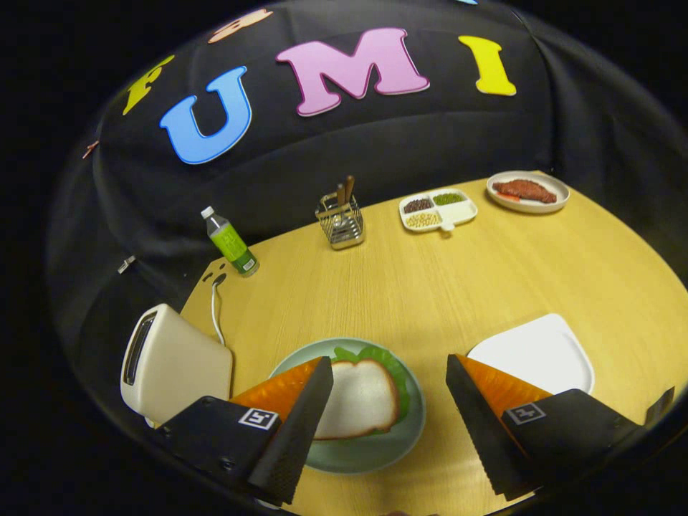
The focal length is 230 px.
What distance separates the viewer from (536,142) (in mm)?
491

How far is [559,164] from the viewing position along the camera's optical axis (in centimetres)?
52.4

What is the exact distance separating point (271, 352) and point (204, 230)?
24.68 inches

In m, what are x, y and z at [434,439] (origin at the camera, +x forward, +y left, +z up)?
(0.150, -0.076, -0.206)

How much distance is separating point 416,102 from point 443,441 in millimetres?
765

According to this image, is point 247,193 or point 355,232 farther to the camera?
point 247,193

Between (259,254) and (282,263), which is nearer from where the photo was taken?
(282,263)

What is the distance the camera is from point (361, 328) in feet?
1.053

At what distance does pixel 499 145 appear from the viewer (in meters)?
0.525

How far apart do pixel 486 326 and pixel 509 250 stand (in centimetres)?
17.0

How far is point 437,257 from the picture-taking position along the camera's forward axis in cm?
37.6

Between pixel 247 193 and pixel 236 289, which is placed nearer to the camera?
pixel 236 289

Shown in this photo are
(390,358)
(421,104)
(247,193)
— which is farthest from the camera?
(247,193)

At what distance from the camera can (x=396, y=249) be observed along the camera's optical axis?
44.1 centimetres

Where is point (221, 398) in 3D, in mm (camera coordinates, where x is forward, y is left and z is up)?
(253, 200, -230)

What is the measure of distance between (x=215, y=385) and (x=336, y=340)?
0.217 metres

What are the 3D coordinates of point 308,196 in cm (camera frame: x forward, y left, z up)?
(67.1, 11.0, 20.6)

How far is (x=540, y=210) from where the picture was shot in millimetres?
331

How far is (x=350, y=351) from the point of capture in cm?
27.0

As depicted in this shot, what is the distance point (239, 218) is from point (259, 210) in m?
0.082

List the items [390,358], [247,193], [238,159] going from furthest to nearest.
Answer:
[247,193] > [238,159] > [390,358]

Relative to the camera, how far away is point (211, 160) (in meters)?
0.580

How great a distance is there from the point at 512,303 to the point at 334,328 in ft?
0.847
